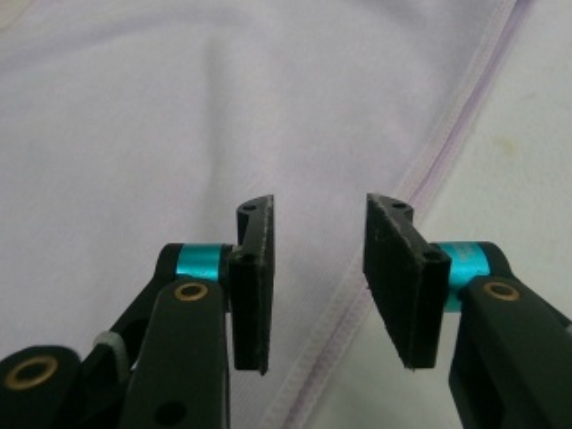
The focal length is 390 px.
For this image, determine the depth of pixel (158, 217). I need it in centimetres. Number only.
17.4
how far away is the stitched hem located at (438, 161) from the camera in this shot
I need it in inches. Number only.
6.4
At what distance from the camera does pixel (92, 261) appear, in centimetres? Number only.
16.6
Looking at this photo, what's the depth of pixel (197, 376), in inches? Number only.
2.0
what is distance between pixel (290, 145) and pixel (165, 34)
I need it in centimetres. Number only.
15.3
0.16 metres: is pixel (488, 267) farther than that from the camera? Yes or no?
no
